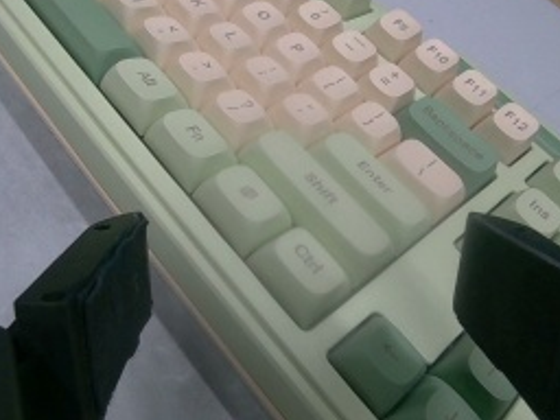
Input: Give your best guess for how wide the Ctrl key is. Give it in cm. Tell me briefly.
Output: The width across the Ctrl key works out to 2.1 cm.
Input: Give me the range from the camera to the Ctrl key. Give it in cm. Tell me briefly.
Output: Relative to the camera, the Ctrl key sits at a depth of 11.6 cm.
